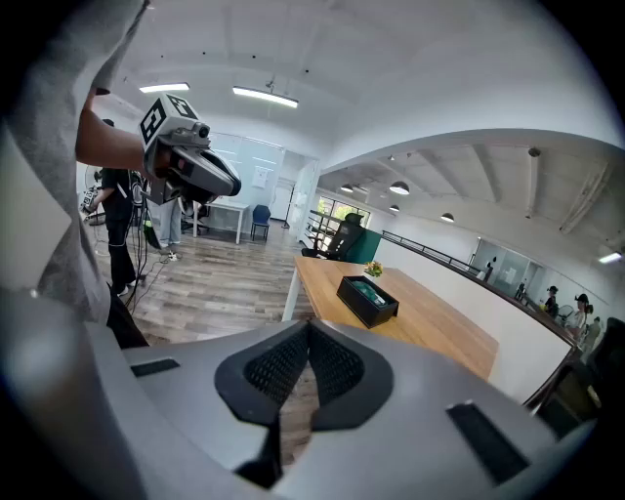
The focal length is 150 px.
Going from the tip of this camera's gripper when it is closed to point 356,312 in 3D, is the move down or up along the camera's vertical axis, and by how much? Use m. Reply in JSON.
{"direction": "down", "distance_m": 0.186}

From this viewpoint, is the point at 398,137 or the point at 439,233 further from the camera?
the point at 439,233

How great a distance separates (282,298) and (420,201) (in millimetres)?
6597

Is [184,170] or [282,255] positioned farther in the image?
[282,255]

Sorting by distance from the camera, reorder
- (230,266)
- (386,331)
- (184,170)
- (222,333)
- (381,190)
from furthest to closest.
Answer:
(381,190) > (230,266) > (222,333) > (386,331) > (184,170)

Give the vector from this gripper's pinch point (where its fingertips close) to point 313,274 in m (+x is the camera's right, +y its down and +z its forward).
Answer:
(0.007, 0.088, 0.649)

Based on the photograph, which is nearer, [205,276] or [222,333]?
[222,333]

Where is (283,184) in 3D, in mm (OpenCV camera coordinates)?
(-1022, -2155, 4722)

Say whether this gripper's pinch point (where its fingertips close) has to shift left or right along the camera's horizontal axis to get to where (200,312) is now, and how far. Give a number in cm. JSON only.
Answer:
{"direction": "left", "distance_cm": 103.5}

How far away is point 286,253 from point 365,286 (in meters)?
2.72

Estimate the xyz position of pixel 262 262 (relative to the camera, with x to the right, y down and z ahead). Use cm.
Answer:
(-88.3, 24.9, 243.7)

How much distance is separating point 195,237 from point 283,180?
3263mm

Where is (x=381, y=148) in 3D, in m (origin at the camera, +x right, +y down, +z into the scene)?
(0.986, -1.445, 1.815)

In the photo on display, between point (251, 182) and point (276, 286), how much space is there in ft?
9.60

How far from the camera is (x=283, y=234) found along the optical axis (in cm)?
463.3

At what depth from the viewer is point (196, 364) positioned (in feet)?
0.14

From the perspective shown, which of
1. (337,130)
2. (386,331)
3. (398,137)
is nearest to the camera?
(386,331)

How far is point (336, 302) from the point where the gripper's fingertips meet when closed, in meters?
0.50

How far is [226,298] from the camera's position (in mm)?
1394

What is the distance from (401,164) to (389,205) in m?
2.47

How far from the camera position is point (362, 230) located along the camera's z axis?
1928mm

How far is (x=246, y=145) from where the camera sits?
3.10 m

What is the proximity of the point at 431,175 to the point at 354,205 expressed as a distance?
3120 millimetres

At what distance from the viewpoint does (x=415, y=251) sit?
3.885 ft

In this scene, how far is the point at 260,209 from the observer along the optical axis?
11.447ft

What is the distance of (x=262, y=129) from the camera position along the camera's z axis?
297.4 cm

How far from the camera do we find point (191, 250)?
2.07 m
